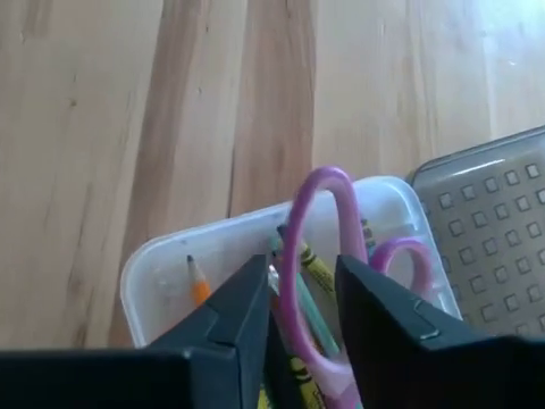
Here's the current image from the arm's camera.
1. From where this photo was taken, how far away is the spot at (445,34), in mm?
259
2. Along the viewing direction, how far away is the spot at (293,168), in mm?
194
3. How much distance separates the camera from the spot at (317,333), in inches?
5.9
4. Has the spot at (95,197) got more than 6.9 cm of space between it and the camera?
yes
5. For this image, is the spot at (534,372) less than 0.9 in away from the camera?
no
